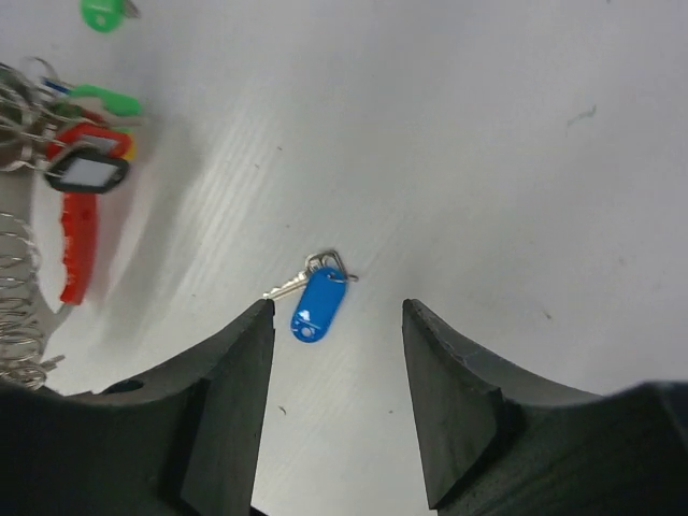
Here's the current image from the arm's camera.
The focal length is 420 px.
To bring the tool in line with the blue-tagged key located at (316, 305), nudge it left.
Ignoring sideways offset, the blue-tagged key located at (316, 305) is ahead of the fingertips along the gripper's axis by 0.05 m.
